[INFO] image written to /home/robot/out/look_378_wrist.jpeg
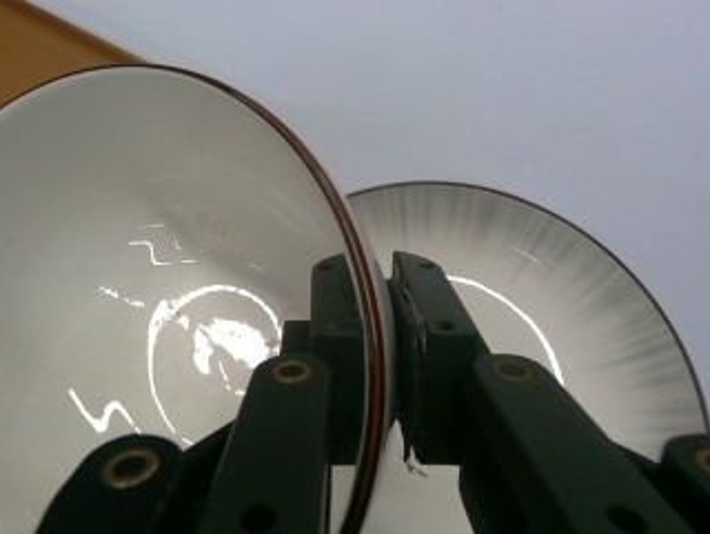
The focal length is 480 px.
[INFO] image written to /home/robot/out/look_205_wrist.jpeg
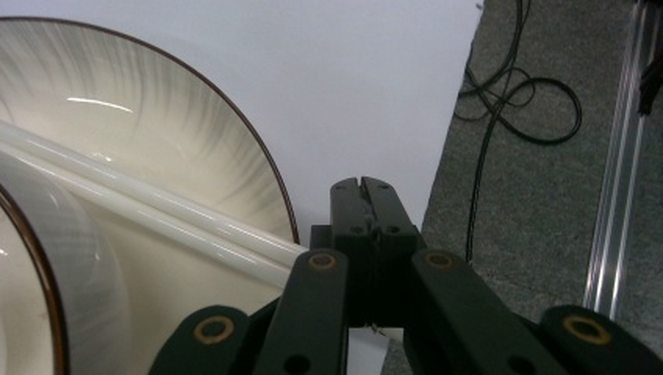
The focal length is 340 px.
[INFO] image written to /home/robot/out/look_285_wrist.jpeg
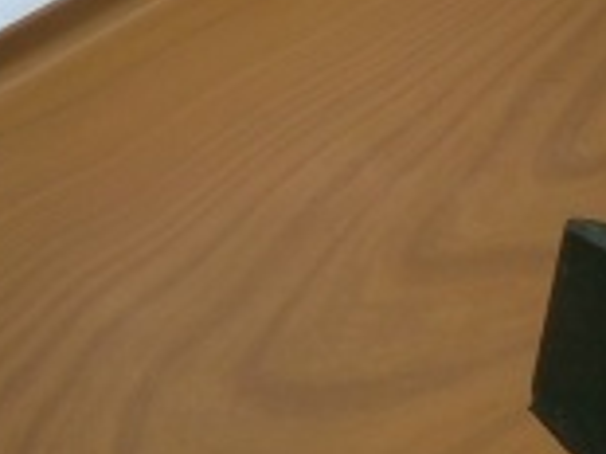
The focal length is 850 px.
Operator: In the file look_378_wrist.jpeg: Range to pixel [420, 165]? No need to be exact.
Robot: 243 millimeters
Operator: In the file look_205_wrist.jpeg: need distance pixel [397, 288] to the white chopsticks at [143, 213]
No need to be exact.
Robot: 96 millimeters
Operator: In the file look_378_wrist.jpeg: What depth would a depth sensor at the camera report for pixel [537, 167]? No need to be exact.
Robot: 239 millimeters
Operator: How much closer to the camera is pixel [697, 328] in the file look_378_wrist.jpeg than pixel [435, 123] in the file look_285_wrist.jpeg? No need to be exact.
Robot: 44 millimeters
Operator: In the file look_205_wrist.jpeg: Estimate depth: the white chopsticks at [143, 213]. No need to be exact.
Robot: 123 millimeters
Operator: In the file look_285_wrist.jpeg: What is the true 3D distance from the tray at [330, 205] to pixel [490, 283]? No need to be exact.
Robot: 46 millimeters
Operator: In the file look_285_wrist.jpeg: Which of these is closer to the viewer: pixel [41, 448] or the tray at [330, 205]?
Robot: Pixel [41, 448]
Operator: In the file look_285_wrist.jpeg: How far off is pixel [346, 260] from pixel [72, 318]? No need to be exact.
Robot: 73 millimeters
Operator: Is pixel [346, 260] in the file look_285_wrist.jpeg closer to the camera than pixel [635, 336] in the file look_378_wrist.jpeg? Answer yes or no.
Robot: No
